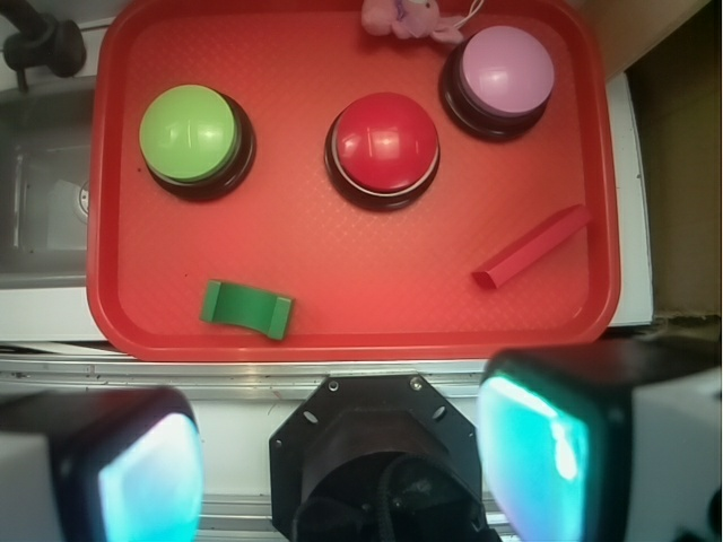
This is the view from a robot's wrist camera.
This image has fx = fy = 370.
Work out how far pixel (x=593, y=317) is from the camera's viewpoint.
Pixel (x=593, y=317) sits about 11.1 in away.
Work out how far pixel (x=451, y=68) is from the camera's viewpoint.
Pixel (x=451, y=68) sits about 10.9 in away.
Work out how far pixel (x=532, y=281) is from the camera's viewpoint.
Pixel (x=532, y=281) sits about 11.5 in away.
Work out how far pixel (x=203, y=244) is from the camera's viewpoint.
Pixel (x=203, y=244) sits about 11.2 in away.
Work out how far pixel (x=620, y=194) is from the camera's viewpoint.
Pixel (x=620, y=194) sits about 11.8 in away.
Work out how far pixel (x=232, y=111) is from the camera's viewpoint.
Pixel (x=232, y=111) sits about 10.2 in away.
